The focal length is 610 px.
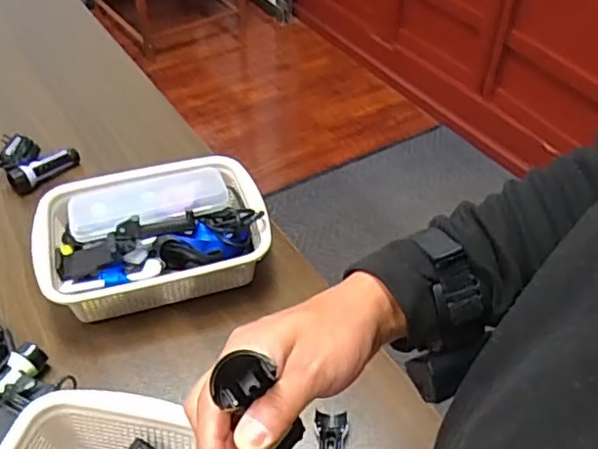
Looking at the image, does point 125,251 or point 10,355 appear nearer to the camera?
point 10,355

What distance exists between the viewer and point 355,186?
1.875 m

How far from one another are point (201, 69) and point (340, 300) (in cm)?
208.0

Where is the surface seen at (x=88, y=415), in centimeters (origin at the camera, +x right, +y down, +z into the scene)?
(-19.3, 17.5, 55.8)

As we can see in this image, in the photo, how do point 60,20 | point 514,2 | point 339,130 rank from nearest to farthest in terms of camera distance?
point 60,20, point 514,2, point 339,130

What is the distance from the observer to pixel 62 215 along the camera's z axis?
0.757m

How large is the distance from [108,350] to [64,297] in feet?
0.265

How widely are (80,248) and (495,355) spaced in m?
0.533

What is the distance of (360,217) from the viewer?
183.6 centimetres

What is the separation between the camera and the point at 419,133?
1.995 metres

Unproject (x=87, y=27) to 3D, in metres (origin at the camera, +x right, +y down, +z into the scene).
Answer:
(-0.392, -0.365, 1.128)

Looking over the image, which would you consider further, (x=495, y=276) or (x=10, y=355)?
(x=10, y=355)

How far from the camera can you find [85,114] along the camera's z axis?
100.1 cm

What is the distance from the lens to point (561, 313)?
28.3 centimetres

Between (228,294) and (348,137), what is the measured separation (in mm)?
1412

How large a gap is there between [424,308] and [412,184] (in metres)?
1.584

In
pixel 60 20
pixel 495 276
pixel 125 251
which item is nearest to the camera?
pixel 495 276

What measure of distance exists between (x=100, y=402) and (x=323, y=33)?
7.787 ft

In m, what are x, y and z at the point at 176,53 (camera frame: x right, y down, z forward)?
(-0.490, -0.687, 2.442)

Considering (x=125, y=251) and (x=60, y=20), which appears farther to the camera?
(x=60, y=20)

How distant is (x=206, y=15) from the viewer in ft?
8.544

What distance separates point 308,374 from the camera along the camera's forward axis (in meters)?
0.322

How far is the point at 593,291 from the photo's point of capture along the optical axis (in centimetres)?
26.1
